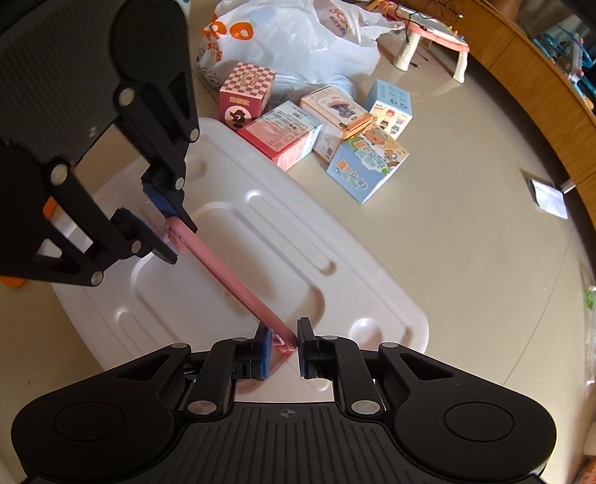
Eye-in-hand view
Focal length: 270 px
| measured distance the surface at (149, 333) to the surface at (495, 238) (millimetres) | 634 |
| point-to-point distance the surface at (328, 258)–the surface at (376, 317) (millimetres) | 51 |
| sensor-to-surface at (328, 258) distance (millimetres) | 182 |
